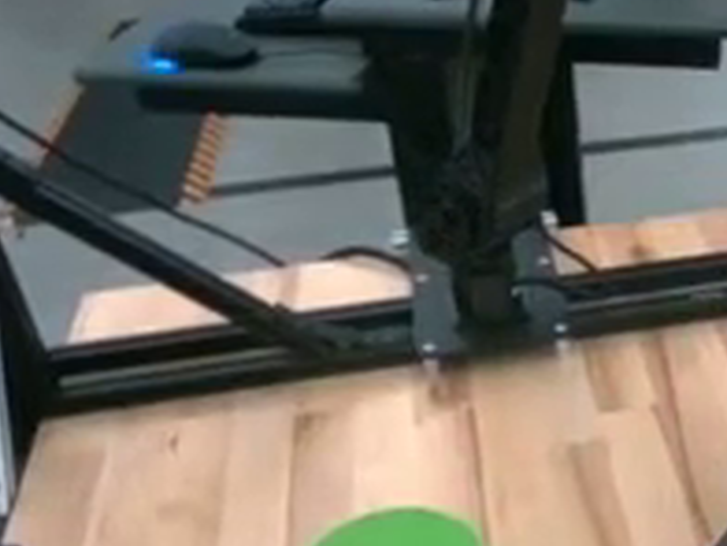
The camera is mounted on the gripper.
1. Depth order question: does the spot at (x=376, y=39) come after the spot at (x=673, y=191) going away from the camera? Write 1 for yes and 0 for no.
0
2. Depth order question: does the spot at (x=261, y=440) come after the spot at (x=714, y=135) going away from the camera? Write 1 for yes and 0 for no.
0
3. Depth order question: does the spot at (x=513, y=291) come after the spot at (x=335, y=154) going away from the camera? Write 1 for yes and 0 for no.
0
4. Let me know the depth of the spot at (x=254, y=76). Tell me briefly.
Roughly 1.40 meters.
